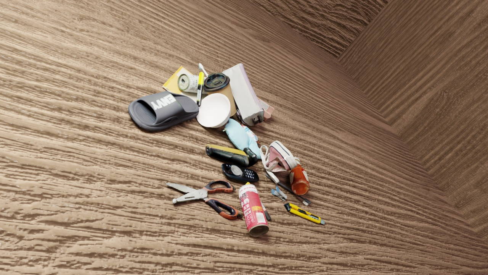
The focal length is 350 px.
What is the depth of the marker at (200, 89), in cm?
113.5
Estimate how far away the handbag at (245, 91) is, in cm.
127.5
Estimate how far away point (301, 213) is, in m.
1.093
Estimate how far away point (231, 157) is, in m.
1.013
